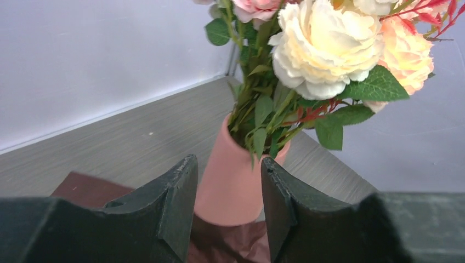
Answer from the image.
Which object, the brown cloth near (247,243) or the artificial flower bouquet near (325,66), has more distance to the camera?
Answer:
brown cloth
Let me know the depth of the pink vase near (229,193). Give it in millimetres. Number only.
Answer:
310
